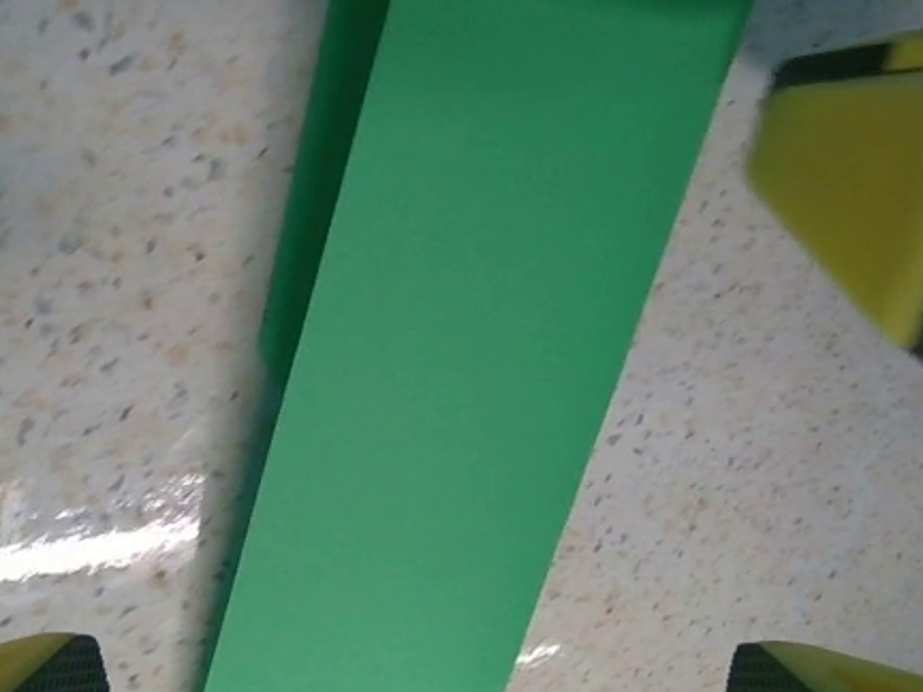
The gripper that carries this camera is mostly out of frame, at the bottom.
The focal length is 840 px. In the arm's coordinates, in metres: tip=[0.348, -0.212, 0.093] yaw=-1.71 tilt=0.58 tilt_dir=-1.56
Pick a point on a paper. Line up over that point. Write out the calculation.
Paper: pixel (567, 13)
Where the gripper would land: (180, 411)
Offset right in the picture ≈ 0.079 m
Offset up in the picture ≈ 0.070 m
Picture right, in the arm's axes = (cos(yaw), sin(yaw)) = (cos(-1.71), sin(-1.71)) = (-0.139, -0.990)
Picture up, in the arm's axes = (-sin(yaw), cos(yaw)) = (0.990, -0.139)
Move = offset right × picture right + offset up × picture up = 0.079 × (-0.139, -0.990) + 0.070 × (0.990, -0.139) = (0.058, -0.088) m
New position = tip + move = (0.348, -0.212) + (0.058, -0.088) = (0.406, -0.300) m
Length of the move = √(0.058² + (-0.088)²) = 0.105 m
Lined up to begin with (within 0.02 m)? 0.105 ≥ 0.02, so no
